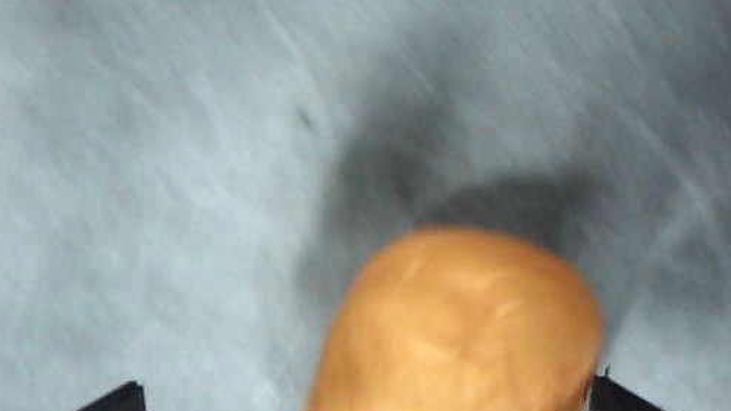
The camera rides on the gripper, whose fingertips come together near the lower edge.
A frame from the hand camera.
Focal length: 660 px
<question>the depth at the orange-brown potato (cm)?</question>
<answer>approximately 10.9 cm</answer>
<question>How far do I need to slide sideways to line up with the orange-brown potato (cm)?</question>
<answer>1.1 cm right</answer>
